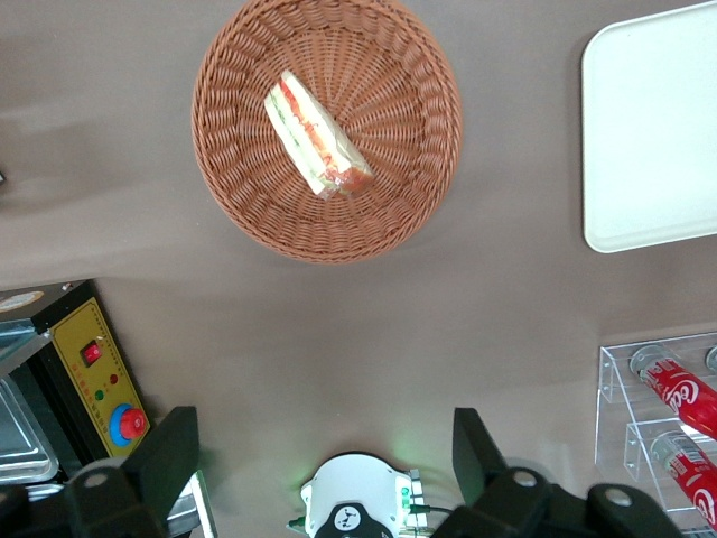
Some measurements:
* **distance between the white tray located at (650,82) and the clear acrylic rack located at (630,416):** 48.5 centimeters.
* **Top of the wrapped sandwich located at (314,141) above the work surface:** 13.1 centimeters.
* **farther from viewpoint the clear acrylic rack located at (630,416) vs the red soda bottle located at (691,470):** The clear acrylic rack.
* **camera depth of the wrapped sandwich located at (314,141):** 42.8 centimeters.
